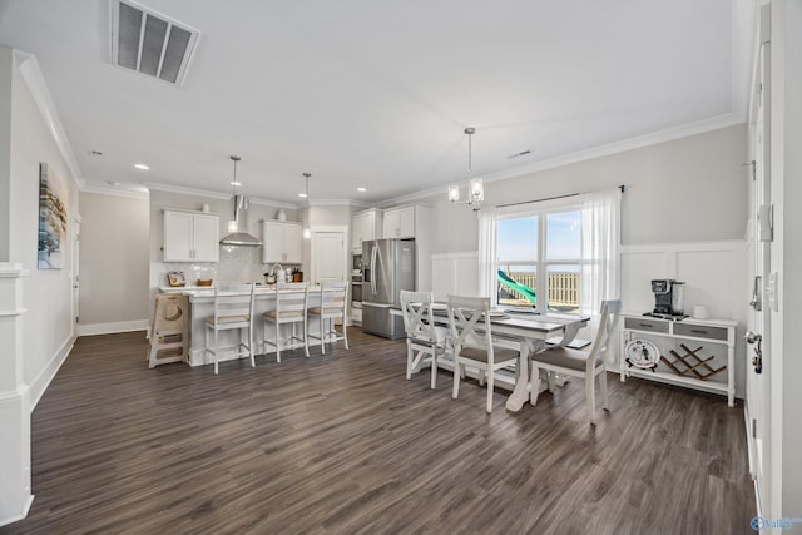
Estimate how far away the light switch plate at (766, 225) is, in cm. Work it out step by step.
Edges: (764, 204), (765, 242)
Real size ≈ 13.6 cm
Size in the image = √((765 − 764)² + (242 − 204)²) = 38 px
Focal length ≈ 330 px
Distance = focal length × real size ÷ size in the image = 330 × 13.6 ÷ 38 = 118.1 cm
